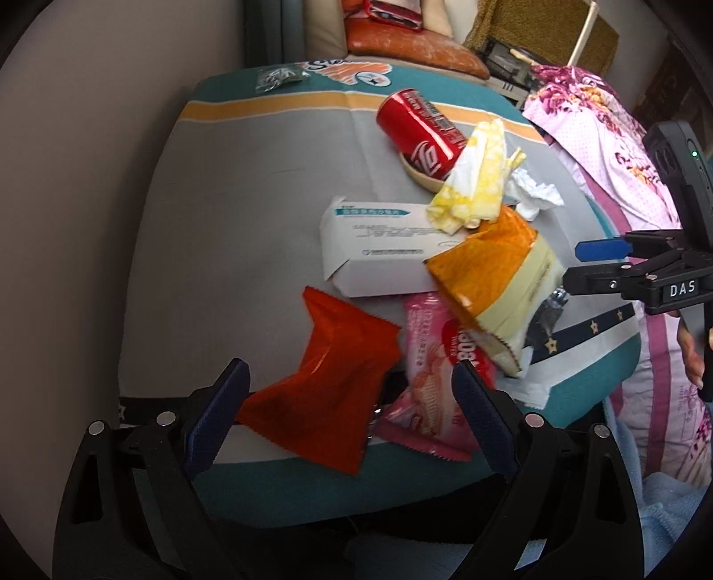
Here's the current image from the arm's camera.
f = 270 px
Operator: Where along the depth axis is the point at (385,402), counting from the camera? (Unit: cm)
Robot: 16.8 cm
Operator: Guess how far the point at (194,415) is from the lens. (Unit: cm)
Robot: 6.9 cm
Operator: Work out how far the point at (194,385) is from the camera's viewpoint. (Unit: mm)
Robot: 157 mm
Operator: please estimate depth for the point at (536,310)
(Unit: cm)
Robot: 15.0 cm
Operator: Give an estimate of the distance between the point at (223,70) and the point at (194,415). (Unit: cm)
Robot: 81.4 cm
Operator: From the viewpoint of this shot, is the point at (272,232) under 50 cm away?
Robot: yes
